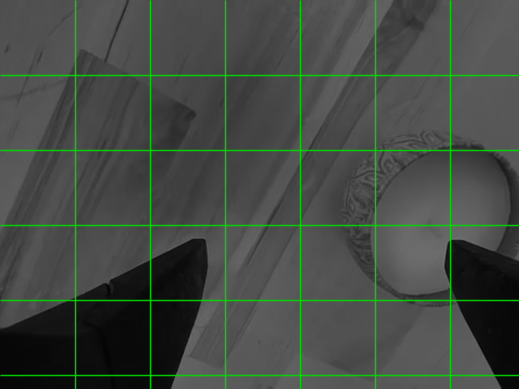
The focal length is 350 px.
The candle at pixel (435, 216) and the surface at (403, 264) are 2.1 cm apart.
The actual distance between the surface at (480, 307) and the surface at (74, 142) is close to 14.4 cm.
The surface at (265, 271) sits 15.6 cm from the camera.
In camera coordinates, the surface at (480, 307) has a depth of 8.1 cm.
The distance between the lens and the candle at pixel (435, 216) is 11.6 cm.
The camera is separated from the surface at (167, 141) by 13.9 cm.
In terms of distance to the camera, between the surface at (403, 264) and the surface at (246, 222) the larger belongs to the surface at (246, 222).
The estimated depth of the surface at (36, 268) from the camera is 15.0 cm.
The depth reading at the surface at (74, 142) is 13.8 cm.
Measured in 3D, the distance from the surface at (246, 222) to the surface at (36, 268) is 8.7 cm.
